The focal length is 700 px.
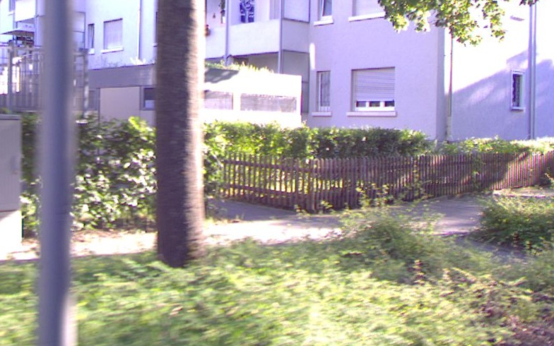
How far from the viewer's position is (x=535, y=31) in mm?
26564

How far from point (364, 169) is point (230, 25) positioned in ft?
47.5

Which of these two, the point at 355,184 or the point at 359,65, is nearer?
the point at 355,184

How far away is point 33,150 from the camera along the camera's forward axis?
26.3 feet

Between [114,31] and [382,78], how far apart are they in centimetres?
1553

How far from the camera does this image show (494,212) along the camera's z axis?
9953mm

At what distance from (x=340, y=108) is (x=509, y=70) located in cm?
567

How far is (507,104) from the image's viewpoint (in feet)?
82.2

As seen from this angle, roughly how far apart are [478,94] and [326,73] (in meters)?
4.84

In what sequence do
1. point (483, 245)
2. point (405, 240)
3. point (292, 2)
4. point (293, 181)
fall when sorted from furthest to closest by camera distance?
1. point (292, 2)
2. point (293, 181)
3. point (483, 245)
4. point (405, 240)

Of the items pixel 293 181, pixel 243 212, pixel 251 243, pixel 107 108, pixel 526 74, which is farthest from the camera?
pixel 526 74

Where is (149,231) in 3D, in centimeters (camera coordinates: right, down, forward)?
(-160, 72, 874)

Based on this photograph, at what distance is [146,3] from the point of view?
3153 centimetres

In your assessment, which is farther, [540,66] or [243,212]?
[540,66]

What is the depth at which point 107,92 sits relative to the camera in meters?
15.1

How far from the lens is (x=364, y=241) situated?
729cm

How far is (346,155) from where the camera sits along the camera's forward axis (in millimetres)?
12549

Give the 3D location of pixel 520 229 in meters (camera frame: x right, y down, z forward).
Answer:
(3.27, 0.73, 10.54)

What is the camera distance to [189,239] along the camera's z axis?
840cm

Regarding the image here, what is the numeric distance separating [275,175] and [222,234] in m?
3.37

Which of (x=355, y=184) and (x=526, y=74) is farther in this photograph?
(x=526, y=74)

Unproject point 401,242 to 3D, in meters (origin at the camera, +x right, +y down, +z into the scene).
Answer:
(1.21, 0.66, 7.45)

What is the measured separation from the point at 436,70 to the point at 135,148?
14.9m
